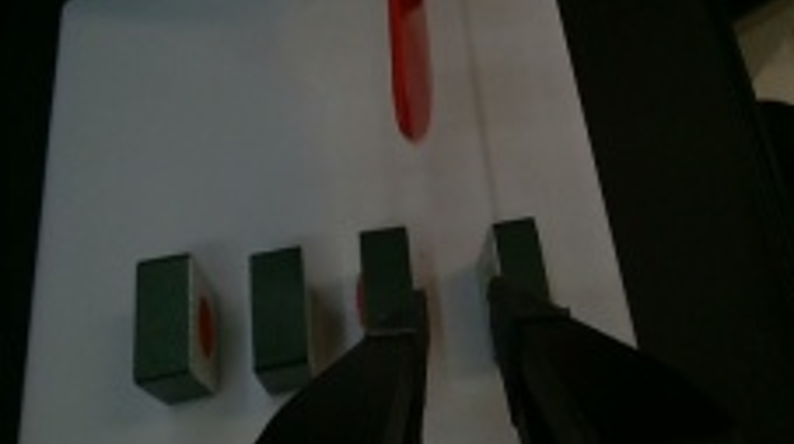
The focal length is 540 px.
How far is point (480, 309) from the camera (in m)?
0.227
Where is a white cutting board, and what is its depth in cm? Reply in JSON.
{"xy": [225, 124], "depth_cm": 23.9}
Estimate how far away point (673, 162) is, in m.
0.261
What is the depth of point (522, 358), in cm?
11.4
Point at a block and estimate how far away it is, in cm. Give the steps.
Pixel: (176, 340)
Edges: (138, 328), (215, 328)
Span in pixels = 215 − 138 = 77 px
Real span ≈ 2.7 cm
Distance from the camera = focal length × real span / span in pixels = 540 × 2.7 / 77 = 18.9 cm
